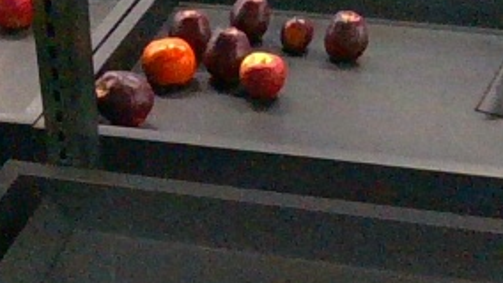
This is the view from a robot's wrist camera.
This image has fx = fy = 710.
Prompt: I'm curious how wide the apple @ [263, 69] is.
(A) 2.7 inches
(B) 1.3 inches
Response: (A)

